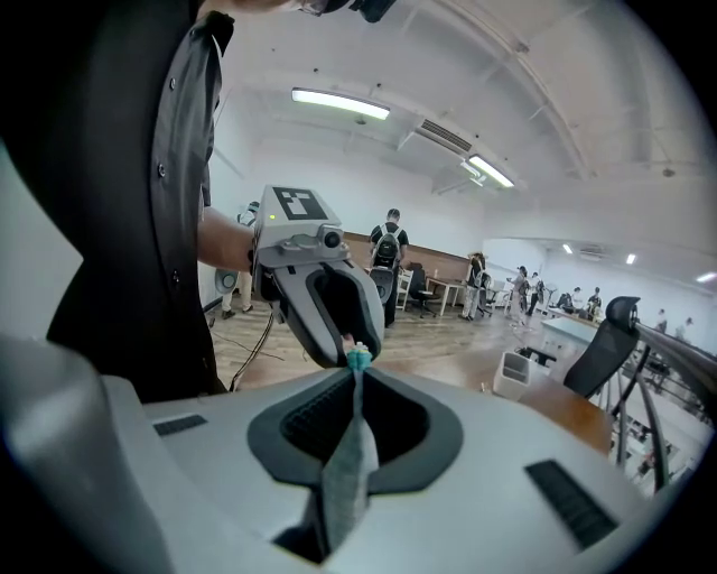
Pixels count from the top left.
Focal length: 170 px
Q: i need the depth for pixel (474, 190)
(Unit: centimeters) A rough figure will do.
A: Roughly 350cm from the viewpoint.
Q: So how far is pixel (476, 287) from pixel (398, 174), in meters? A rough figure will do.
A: Roughly 2.97m.
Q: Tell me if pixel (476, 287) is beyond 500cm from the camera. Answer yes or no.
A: No
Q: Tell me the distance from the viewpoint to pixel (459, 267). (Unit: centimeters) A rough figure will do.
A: Maybe 408cm.
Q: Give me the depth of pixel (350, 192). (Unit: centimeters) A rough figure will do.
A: 310cm.
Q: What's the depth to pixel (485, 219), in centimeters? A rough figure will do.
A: Looks like 387cm.
